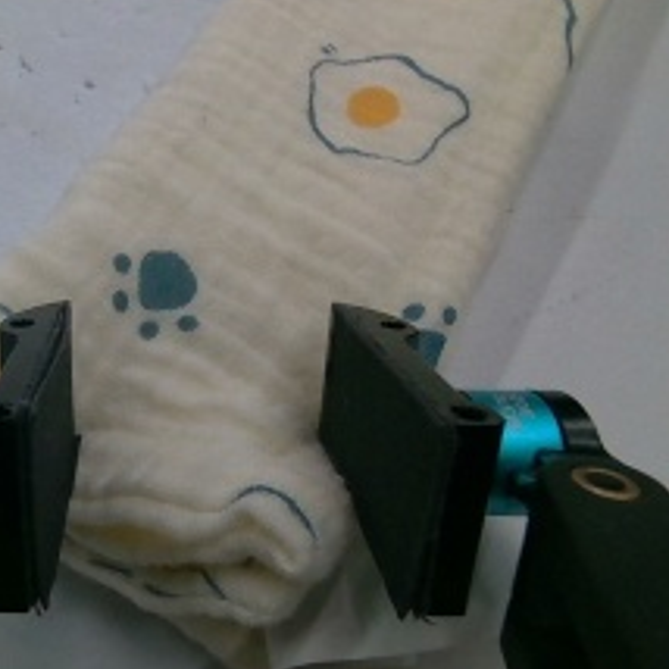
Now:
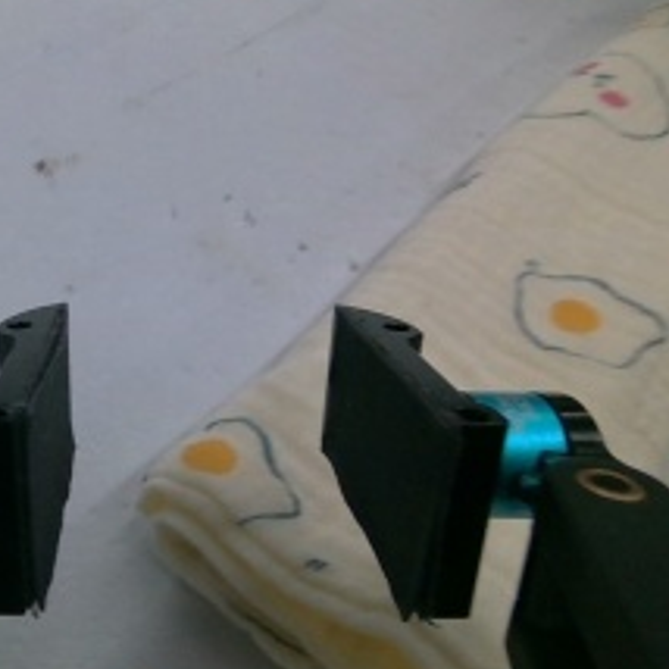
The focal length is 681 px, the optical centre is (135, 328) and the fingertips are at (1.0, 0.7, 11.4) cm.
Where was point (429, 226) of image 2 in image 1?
[215, 22]
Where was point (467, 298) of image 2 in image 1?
[251, 103]
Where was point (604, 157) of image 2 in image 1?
out of view
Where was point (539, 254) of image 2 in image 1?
[337, 36]
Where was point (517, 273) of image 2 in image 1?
[311, 64]
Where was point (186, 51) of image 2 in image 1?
out of view
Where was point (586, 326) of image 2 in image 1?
[385, 117]
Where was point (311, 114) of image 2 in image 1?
out of view
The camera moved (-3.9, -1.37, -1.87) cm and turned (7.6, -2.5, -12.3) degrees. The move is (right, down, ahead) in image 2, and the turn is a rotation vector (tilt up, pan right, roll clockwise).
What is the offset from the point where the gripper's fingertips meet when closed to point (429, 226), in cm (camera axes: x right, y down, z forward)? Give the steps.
Match in image 1: (215, 22)
Lens distortion: small
Without the rotation = (215, 22) rotated by (-7.6, 2.5, 12.3) degrees = (292, 148)
Disparity in x = 292 - 429 = -137 px
Pixels from centre = 292 - 135 = 157 px
Depth = (focal length * move right - pixels from centre * move ahead) / disparity = (681 * (-3.9) - 157 * (-1.87)) / (-137) = (-2655.9 - (-293.59)) / (-137) = -2362.31 / (-137) = 17.2 cm
Right of the camera = (x - centre x) * depth / focal length = (429 - 135) * 17.2 / 681 = 7.4 cm
Down from the camera = (y - centre y) * depth / focal length = (226 - 328) * 17.2 / 681 = -2.6 cm
From the fingertips = (right, down, depth) - fingertips = (7.4, -2.6, 17.2) - (1.0, 0.7, 11.4) = (6.4, -3.3, 5.8) cm
If I closed now, would that point be between the fingertips? no
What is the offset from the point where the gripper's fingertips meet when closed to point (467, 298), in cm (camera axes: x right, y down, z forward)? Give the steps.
Match in image 1: (251, 103)
Lens distortion: small
Without the rotation = (251, 103) rotated by (-7.6, 2.5, 12.3) degrees = (312, 229)
Disparity in x = 312 - 467 = -155 px
Pixels from centre = 312 - 135 = 177 px
Depth = (focal length * move right - pixels from centre * move ahead) / disparity = (681 * (-3.9) - 177 * (-1.87)) / (-155) = (-2655.9 - (-330.99)) / (-155) = -2324.91 / (-155) = 15.0 cm
Right of the camera = (x - centre x) * depth / focal length = (467 - 135) * 15.0 / 681 = 7.3 cm
Down from the camera = (y - centre y) * depth / focal length = (298 - 328) * 15.0 / 681 = -0.7 cm
From the fingertips = (right, down, depth) - fingertips = (7.3, -0.7, 15.0) - (1.0, 0.7, 11.4) = (6.3, -1.4, 3.6) cm
If I closed now, would that point be between the fingertips? no
